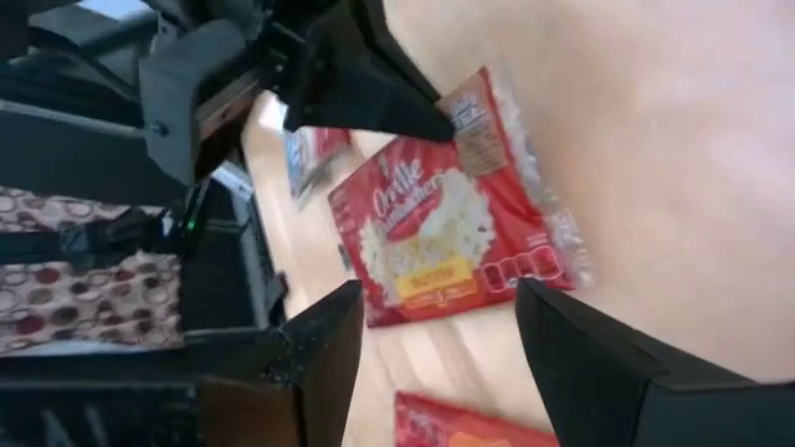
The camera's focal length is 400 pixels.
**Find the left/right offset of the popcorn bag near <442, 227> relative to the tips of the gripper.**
1.3 cm to the right

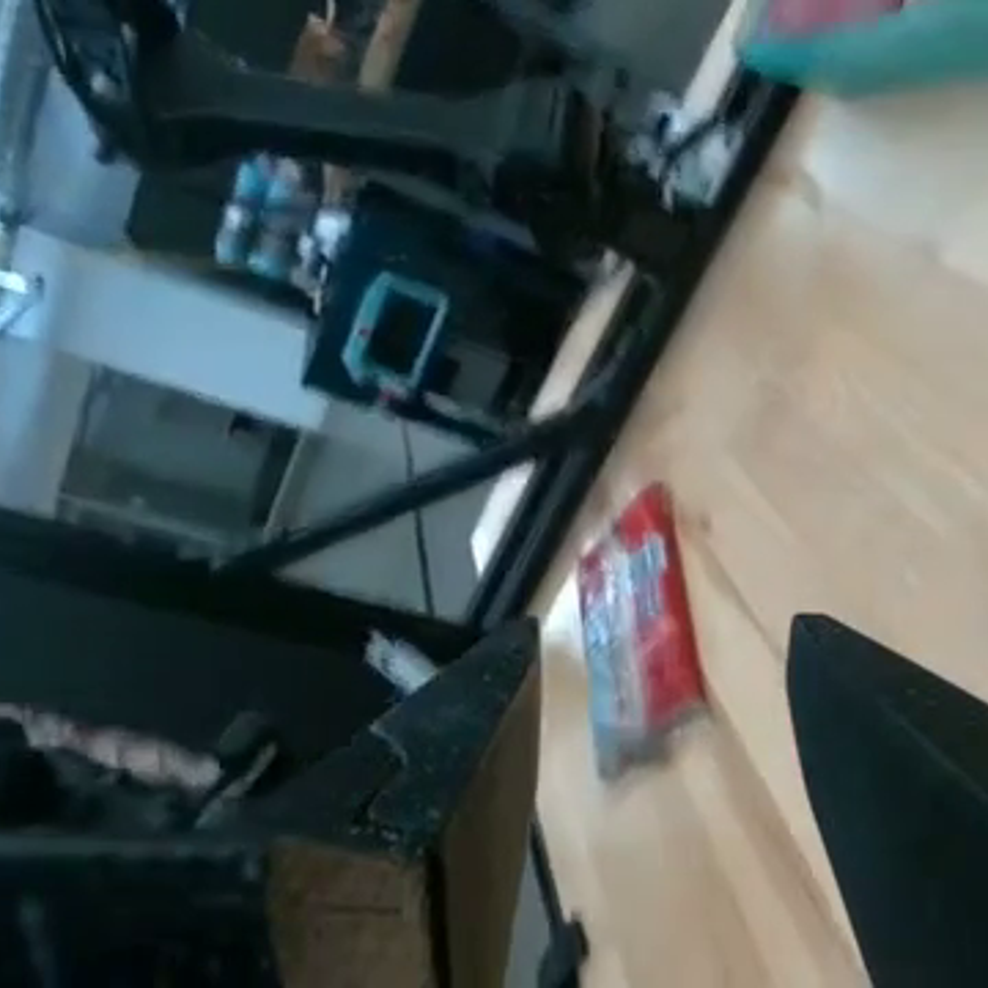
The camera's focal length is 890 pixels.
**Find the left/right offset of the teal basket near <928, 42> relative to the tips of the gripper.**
14.8 cm to the right

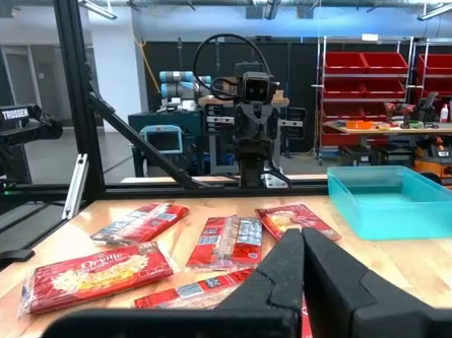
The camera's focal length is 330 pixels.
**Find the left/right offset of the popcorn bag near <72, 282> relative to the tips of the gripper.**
25.3 cm to the left

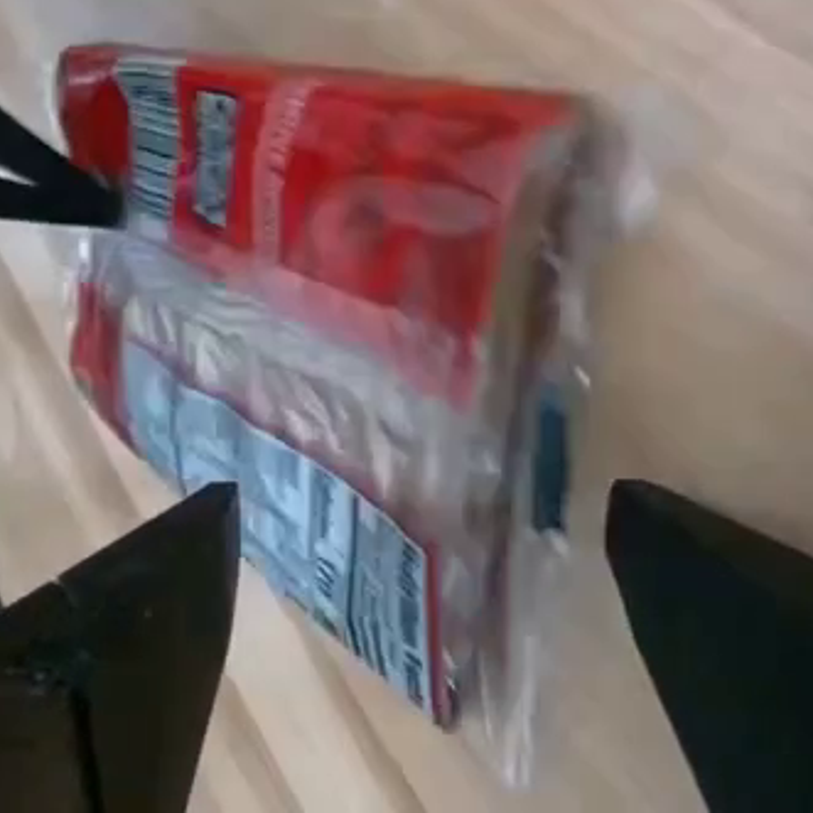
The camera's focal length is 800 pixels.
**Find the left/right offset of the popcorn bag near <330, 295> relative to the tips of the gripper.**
1.3 cm to the left

